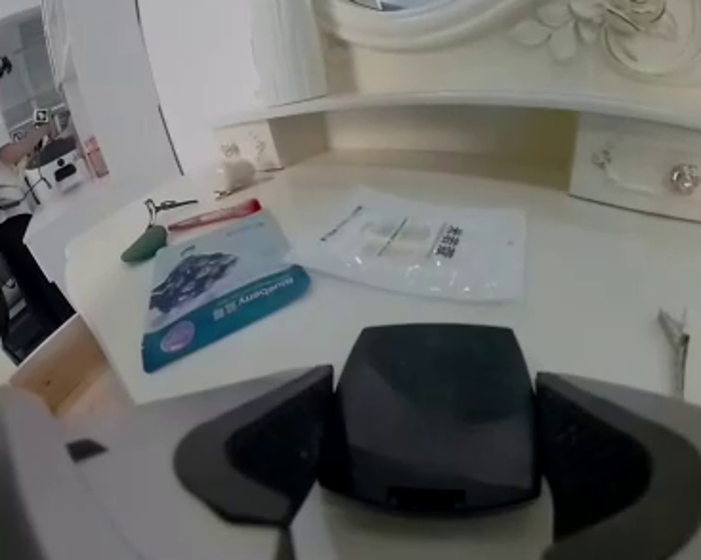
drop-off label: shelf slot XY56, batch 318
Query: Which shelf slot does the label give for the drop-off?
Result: The label gives shelf slot XY56.
Query: Between the point at (535,115) and the point at (308,471), which is nearer the lens? Tell me briefly.
Result: The point at (308,471) is in front.
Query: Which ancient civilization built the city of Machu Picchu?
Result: Machu Picchu was built by the Inca.
Query: Estimate depth: the point at (522,125). Tell me briefly.
Result: Maybe 260 mm.
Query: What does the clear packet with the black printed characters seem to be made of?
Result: It seems to be made of thin, see-through plastic.
Query: How far away does the spot at (430,388) sit from the point where this was shot? Tell me briefly.
Result: Around 103 mm.
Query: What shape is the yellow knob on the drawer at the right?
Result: The knob on that drawer isn't yellow; it looks clear, like cut glass, and roundish.
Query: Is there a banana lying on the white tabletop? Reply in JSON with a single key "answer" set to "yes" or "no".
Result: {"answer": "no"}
Query: What's the camera depth reading for the point at (436,448)? Tell me briefly.
Result: 90 mm, roughly.
